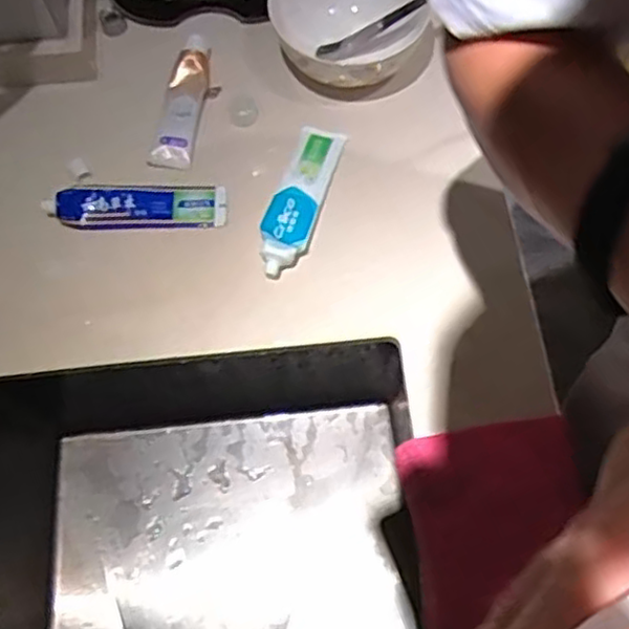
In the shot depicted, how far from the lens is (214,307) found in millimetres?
636

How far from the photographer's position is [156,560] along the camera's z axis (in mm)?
787

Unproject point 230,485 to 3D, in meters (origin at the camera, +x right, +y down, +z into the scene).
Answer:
(-0.093, 0.189, 0.807)

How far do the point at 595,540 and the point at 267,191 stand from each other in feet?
1.921

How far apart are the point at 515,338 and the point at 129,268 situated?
354mm

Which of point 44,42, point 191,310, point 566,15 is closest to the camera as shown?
point 566,15

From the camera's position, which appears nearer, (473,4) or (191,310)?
(473,4)

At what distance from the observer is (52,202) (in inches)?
26.58

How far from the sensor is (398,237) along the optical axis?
66.3 centimetres

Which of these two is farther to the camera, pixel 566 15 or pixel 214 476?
pixel 214 476

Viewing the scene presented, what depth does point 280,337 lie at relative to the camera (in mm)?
626

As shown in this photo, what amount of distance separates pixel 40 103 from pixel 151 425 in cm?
37.5

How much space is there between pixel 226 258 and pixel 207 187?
0.257ft

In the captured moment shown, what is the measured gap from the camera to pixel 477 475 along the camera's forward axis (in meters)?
0.571

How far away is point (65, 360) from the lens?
0.631 meters

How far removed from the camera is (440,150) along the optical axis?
2.281ft

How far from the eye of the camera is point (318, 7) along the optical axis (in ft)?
2.313

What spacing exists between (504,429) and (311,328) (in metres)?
0.180

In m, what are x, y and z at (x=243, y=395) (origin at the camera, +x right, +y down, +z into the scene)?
(-0.076, 0.086, 0.775)

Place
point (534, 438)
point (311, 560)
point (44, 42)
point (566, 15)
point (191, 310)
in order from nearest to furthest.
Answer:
point (566, 15)
point (534, 438)
point (191, 310)
point (44, 42)
point (311, 560)

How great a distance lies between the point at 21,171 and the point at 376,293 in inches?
14.49

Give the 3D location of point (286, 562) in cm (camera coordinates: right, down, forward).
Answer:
(-3.0, 26.5, 78.8)

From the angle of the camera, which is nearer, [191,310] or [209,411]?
[191,310]
